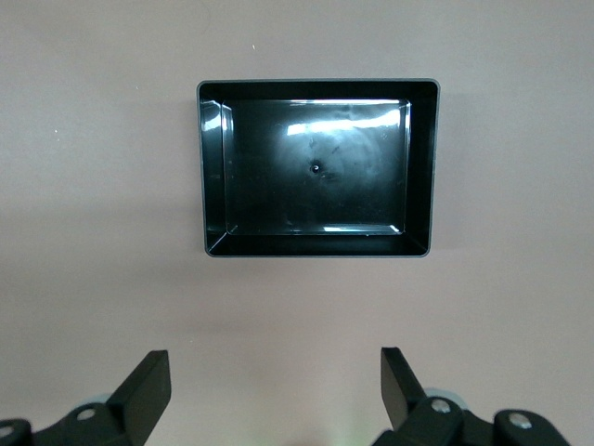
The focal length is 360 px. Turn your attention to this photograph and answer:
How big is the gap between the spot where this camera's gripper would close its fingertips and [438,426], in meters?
0.084

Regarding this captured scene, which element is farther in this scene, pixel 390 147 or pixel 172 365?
pixel 172 365

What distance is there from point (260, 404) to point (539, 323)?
530 mm

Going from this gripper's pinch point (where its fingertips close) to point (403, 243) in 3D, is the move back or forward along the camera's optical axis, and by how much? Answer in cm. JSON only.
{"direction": "forward", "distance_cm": 40.0}

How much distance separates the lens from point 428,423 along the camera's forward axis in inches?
3.82

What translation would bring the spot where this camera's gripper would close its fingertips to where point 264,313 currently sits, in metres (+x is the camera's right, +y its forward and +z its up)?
(-0.051, 0.482, -0.100)

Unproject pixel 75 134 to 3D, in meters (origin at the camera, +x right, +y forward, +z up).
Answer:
(-0.376, 0.598, 0.151)

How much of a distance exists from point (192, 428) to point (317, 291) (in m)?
0.372

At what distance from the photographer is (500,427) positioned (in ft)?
0.309

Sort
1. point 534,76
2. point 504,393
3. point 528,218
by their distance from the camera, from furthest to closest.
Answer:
point 504,393, point 528,218, point 534,76

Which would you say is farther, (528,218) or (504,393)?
(504,393)

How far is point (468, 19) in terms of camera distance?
1.804 ft

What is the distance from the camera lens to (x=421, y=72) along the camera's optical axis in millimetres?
567

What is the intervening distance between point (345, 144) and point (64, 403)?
723mm

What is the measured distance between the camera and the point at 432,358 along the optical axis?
65.0 cm

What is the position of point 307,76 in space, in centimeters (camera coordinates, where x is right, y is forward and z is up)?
(1.3, 57.4, 23.7)

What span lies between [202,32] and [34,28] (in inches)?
10.64

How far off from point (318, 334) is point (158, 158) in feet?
1.366

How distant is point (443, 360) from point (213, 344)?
42.0 cm

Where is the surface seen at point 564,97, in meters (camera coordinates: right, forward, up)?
(0.421, 0.564, 0.202)

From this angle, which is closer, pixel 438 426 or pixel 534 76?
pixel 438 426

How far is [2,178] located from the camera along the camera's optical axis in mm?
615

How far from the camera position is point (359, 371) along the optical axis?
660mm

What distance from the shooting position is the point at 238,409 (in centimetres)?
68.1

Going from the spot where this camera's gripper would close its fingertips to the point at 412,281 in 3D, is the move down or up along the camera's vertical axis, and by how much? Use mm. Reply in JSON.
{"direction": "down", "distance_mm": 39}

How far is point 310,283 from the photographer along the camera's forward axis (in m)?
0.634

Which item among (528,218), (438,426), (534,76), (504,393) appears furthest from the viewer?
(504,393)
